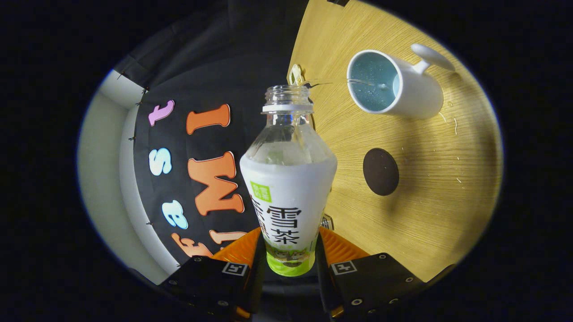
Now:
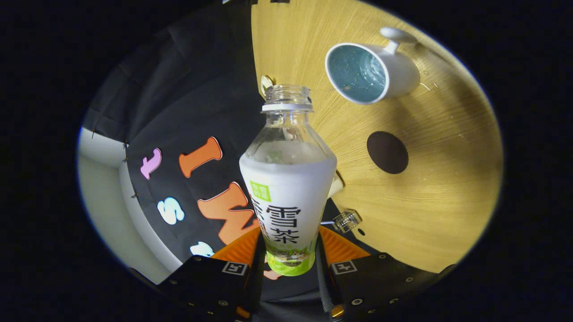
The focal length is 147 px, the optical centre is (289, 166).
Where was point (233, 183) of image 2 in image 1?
[229, 152]
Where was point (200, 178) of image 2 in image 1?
[200, 138]
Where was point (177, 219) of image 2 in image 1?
[162, 171]
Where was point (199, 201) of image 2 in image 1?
[191, 160]
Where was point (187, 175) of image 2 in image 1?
[189, 132]
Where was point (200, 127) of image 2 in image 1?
[219, 93]
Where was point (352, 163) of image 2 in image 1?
[344, 171]
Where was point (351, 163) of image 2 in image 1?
[344, 171]
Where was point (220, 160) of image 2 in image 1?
[225, 128]
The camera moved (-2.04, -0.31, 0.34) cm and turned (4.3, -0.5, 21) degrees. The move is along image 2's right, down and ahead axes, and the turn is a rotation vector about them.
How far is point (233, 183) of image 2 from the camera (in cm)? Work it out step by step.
In image 1: (229, 152)
Lens distortion: small
With the camera's turn undone = (229, 152) rotated by (-4.3, 0.5, -21) degrees = (231, 185)
Disparity in x = 231 − 233 = -2 px, too small to triangulate
Depth by eye ≈ 73.7 cm
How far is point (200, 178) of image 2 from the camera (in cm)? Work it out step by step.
In image 1: (200, 138)
Lens distortion: too large to triangulate
Depth by eye ≈ 73.2 cm
